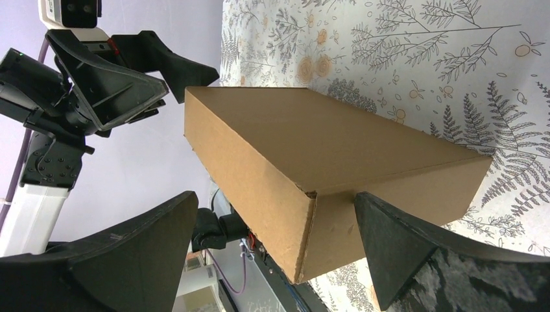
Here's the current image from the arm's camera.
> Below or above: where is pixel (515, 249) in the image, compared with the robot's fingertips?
Below
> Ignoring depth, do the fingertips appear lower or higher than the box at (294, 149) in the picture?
Lower
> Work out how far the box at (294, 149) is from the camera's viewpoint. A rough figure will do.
19 cm
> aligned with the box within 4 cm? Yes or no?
Yes
